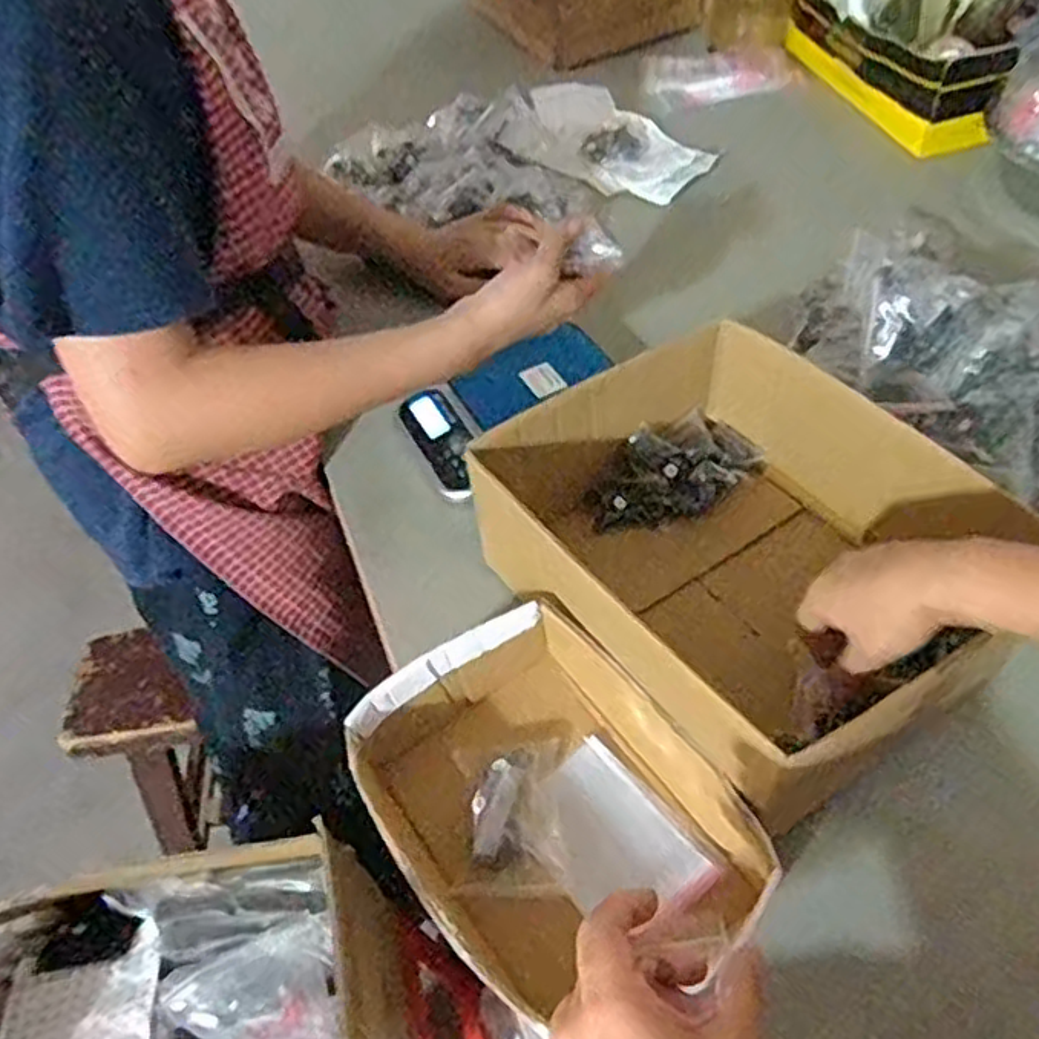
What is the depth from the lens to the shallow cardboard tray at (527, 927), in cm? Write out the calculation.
Opposite edges: (498, 617), (732, 951)
Actual size across the line of sight ~ 26.0 cm
Apparent size = sqrt((732 - 498)**2 + (951 - 617)**2) = 408 px
Focal length ~ 880 px
Distance = focal length * actual size / apparent size = 880 * 26.0 / 408 = 56.1 cm
